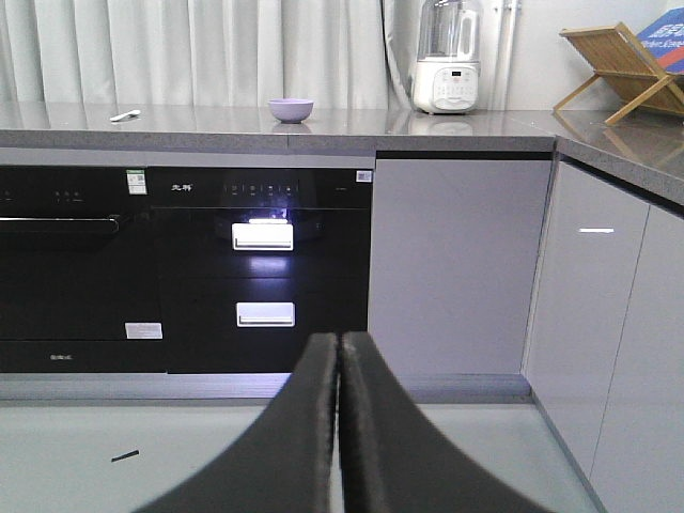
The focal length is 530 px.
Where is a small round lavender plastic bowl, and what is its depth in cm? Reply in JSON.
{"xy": [289, 109], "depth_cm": 147.3}
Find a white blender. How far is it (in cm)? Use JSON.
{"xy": [447, 66], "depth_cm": 169.4}
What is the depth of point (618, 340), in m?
1.071
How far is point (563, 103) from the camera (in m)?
1.896
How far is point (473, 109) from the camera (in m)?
1.916
